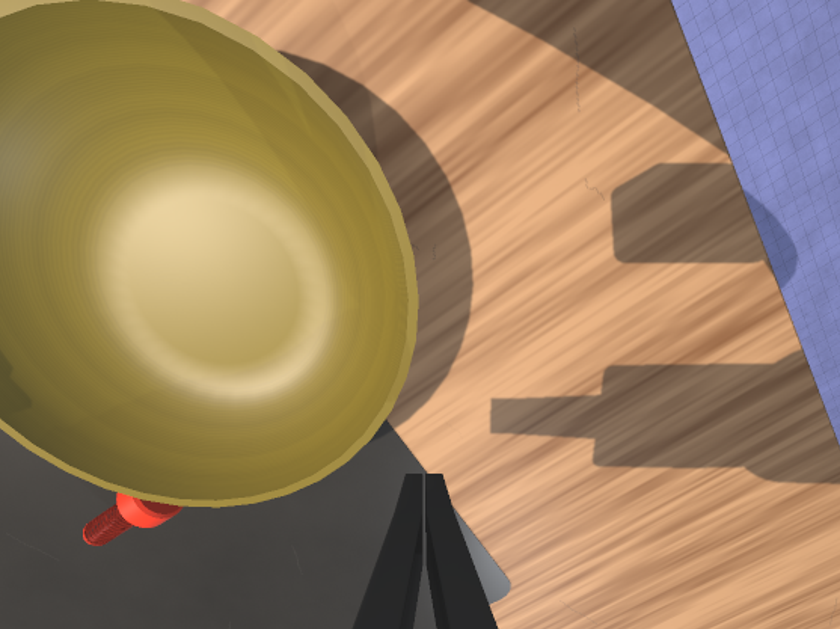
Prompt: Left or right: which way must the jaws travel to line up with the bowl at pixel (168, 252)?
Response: left

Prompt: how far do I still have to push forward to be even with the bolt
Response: about 32 mm

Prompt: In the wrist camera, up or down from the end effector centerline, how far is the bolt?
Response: down: 29 mm

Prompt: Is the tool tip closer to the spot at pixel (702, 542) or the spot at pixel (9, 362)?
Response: the spot at pixel (9, 362)

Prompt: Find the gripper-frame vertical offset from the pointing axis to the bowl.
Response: up: 67 mm

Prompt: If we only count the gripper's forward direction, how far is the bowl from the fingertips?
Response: about 45 mm

